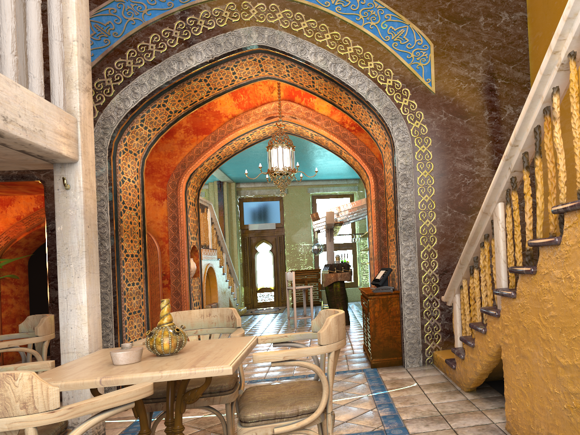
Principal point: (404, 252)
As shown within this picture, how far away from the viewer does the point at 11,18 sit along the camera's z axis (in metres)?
3.28

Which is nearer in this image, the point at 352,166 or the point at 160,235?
the point at 160,235

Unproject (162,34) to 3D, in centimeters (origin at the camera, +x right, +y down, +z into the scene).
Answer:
(-316, -277, 616)

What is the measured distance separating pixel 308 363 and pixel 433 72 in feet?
16.8

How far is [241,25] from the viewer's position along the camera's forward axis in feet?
20.8

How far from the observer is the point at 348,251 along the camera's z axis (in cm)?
1753

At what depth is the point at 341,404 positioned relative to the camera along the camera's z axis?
16.6ft

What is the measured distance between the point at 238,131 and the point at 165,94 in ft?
9.85

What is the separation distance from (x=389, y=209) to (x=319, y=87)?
2.08 m

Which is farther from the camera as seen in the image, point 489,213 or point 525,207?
point 489,213

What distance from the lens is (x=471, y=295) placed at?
16.5 feet

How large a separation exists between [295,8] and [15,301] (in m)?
7.55

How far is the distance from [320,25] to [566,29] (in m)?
4.61

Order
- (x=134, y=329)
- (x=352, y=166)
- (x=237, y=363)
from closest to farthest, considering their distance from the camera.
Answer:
(x=237, y=363) < (x=134, y=329) < (x=352, y=166)

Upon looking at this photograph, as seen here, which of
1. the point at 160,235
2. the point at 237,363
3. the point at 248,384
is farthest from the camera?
the point at 160,235

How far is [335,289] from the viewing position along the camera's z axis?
11.1 m

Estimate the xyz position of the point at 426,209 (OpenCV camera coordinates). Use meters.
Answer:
(0.27, -0.59, 6.72)

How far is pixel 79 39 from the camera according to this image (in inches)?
161

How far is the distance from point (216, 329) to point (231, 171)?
11677 millimetres

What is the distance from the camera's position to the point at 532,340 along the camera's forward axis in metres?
3.44

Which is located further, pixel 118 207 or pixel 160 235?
pixel 160 235

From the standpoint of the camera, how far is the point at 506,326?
155 inches

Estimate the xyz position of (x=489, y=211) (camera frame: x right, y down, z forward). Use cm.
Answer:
(74, -36, 432)
